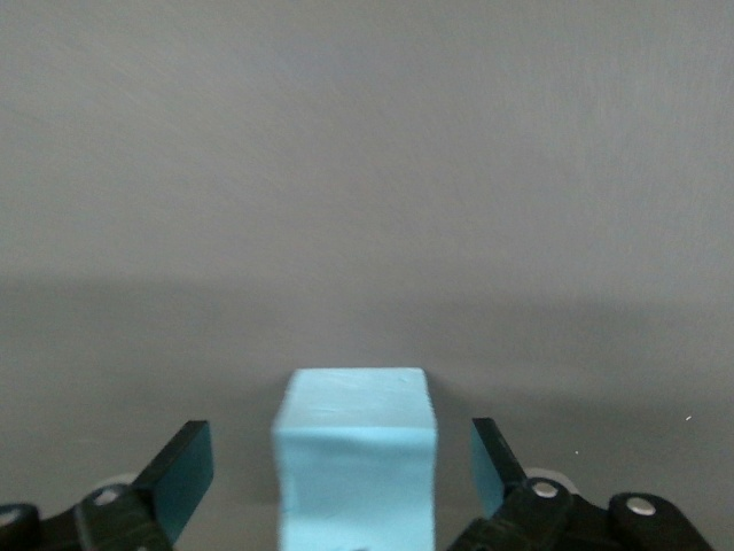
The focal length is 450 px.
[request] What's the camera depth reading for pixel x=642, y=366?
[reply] 225 mm
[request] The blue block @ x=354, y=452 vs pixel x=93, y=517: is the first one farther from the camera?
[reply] yes
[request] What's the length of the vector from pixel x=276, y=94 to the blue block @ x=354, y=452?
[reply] 162 mm
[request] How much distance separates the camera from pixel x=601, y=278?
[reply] 217 mm
